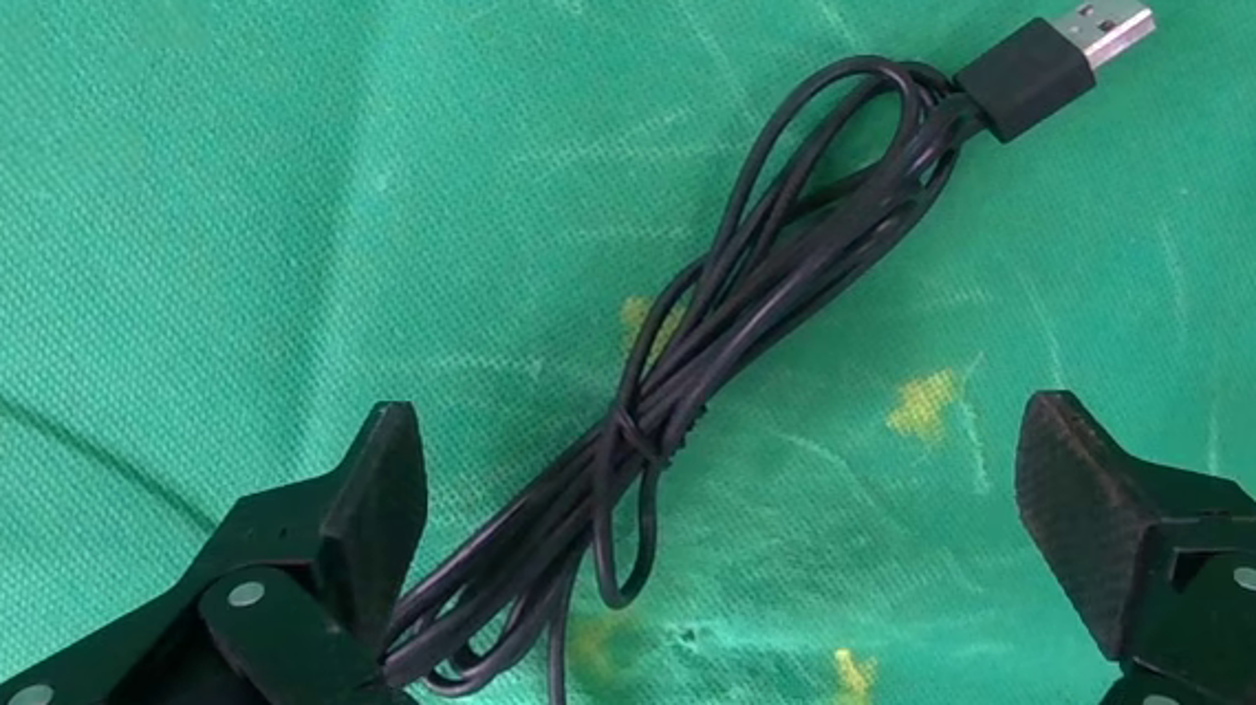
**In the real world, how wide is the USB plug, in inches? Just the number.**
0.6

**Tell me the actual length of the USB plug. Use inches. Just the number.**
1.3

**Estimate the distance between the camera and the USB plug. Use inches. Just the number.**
6.4

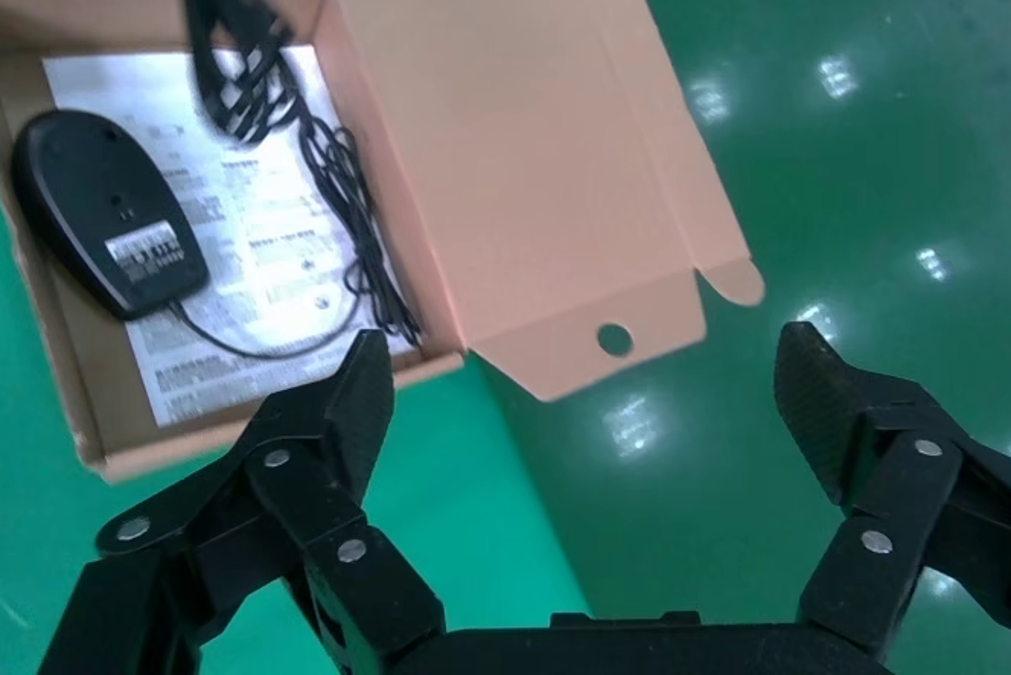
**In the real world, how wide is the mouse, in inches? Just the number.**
2.5

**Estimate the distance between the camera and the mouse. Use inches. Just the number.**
12.6

